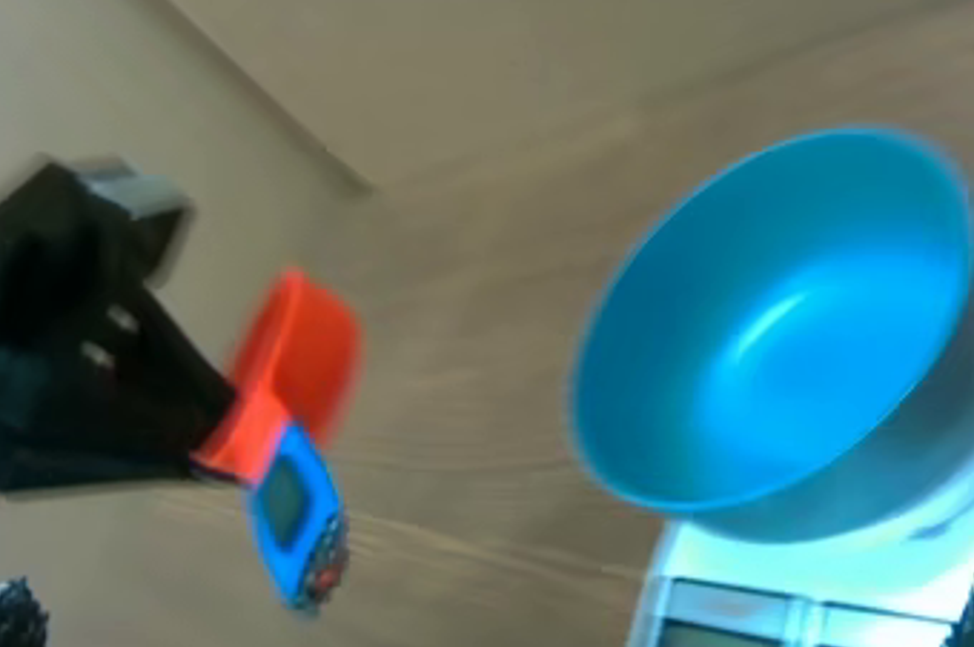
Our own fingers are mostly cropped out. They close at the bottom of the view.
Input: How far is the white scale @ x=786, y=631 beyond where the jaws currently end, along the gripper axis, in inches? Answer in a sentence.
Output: The along-axis distance from the fingertips to the white scale @ x=786, y=631 works out to 7.5 inches.
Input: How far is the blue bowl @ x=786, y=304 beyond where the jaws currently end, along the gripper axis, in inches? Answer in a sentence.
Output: The along-axis distance from the fingertips to the blue bowl @ x=786, y=304 works out to 11.8 inches.
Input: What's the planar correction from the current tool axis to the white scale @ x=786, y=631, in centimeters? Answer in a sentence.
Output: In the tool frame, pointing the fingers straight at the white scale @ x=786, y=631 calls for a shift of 10.4 centimeters to the right and 18.5 centimeters down.
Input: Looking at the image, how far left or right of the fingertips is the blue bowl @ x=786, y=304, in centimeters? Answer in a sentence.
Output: The arm's lateral step to align the jaws with the blue bowl @ x=786, y=304 is 12.3 centimeters to the right.
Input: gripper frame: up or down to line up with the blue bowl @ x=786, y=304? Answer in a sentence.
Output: In the gripper's own frame, pointing straight at the blue bowl @ x=786, y=304 requires the gripper to move down.
